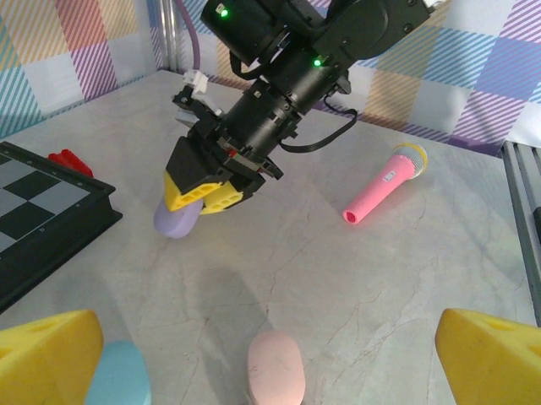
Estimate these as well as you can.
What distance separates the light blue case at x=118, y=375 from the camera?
22.7 cm.
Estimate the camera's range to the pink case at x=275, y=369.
23.9 cm.
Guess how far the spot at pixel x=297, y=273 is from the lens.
33.8 cm.
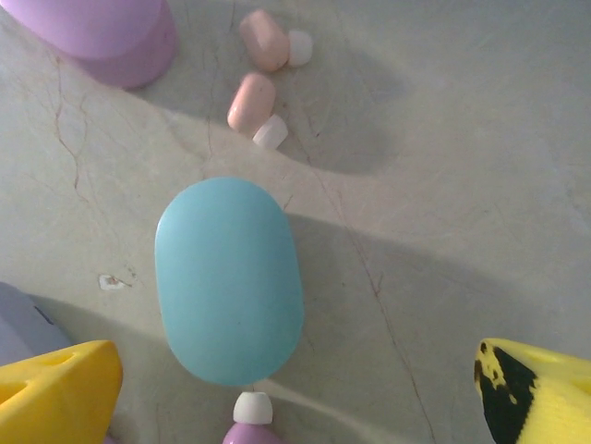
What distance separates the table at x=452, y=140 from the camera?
13.4 cm.
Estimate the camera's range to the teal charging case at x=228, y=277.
9.4 cm.
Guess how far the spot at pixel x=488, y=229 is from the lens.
12.9 cm.
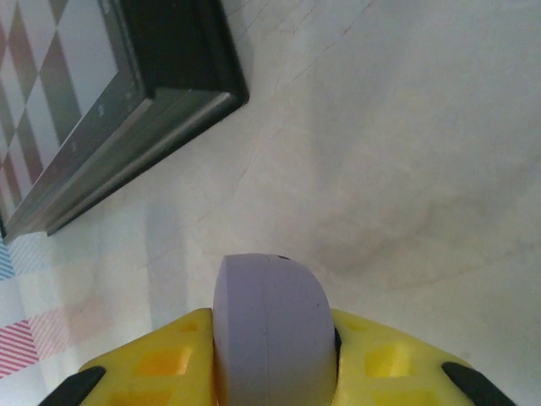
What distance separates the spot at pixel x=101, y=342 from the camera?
32.1 cm.
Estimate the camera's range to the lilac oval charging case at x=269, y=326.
6.4 cm.
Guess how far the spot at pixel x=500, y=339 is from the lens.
8.4 cm.
